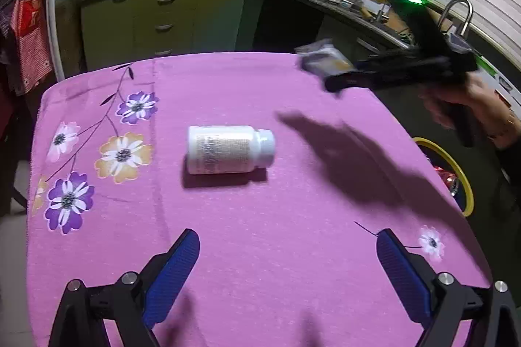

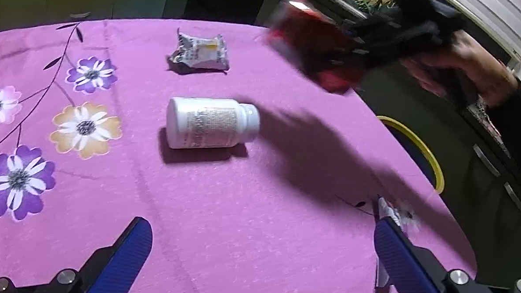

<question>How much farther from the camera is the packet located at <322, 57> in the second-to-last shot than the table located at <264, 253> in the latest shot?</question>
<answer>1.4 inches</answer>
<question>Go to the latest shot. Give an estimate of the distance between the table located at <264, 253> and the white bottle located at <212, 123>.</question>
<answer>Approximately 4.7 inches</answer>
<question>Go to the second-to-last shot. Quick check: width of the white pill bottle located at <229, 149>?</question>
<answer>Approximately 1.8 inches</answer>
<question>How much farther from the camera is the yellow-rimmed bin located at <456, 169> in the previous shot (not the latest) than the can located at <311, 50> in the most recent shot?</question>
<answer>8.8 inches</answer>
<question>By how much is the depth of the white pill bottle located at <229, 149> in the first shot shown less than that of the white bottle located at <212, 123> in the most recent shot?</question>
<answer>1.4 inches</answer>
